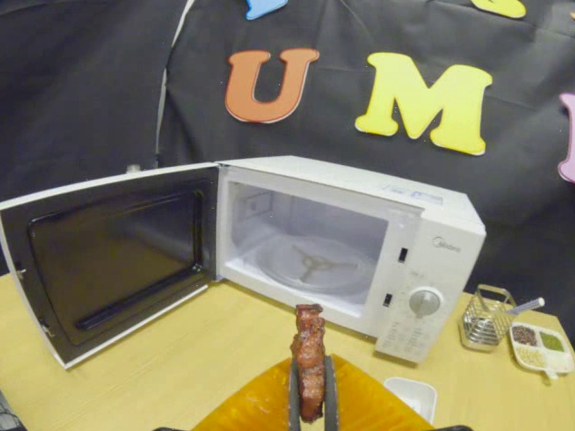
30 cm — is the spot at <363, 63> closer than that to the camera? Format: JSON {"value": false}
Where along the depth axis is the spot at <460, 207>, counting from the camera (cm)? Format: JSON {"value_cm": 38}
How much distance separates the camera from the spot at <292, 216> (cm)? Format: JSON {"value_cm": 74}
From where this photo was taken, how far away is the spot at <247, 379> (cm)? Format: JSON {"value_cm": 31}
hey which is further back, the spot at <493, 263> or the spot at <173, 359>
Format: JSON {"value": "spot at <493, 263>"}
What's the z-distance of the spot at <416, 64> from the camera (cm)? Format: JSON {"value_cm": 65}
